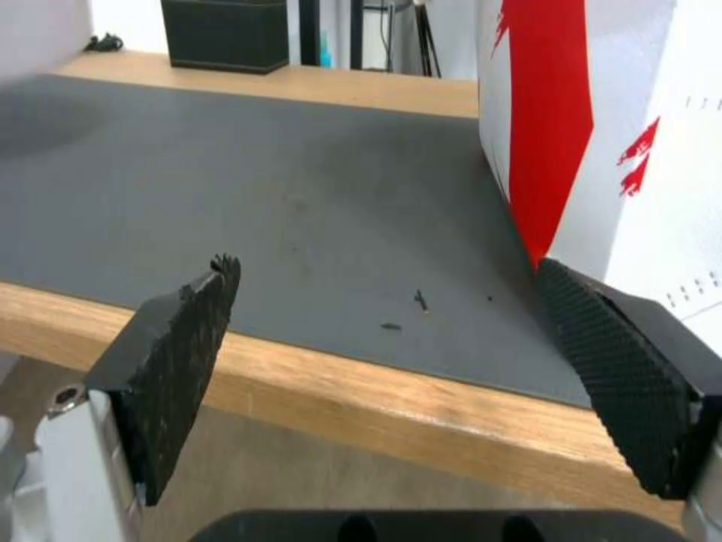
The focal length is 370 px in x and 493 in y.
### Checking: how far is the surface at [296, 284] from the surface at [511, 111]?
~15.4 centimetres

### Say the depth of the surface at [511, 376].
~18.2 centimetres

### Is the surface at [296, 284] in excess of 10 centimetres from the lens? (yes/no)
Yes

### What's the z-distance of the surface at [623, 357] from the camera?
~8.8 centimetres

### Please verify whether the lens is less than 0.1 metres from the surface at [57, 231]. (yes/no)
No

